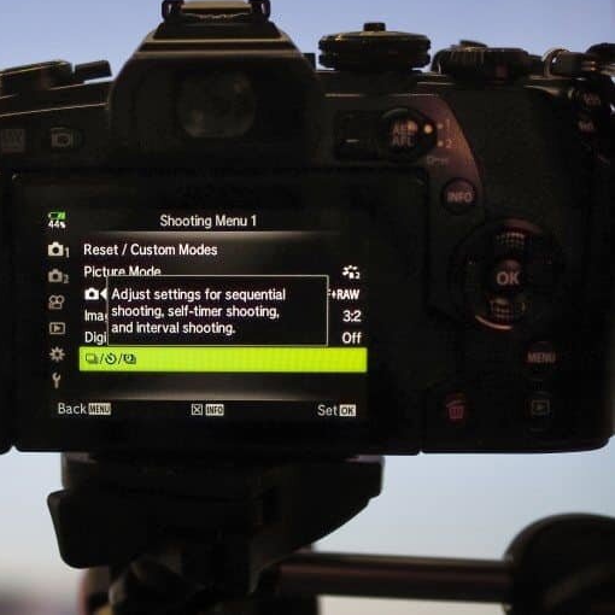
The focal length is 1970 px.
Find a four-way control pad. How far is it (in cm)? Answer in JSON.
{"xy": [509, 275], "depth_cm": 37.4}
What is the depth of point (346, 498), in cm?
37.5
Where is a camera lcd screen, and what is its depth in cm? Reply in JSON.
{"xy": [203, 299], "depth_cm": 36.7}
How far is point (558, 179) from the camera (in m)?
0.377
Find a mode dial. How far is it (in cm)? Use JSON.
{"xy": [374, 50], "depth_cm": 37.7}
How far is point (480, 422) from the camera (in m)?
0.376
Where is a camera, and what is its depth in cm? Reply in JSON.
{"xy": [291, 247], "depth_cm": 36.7}
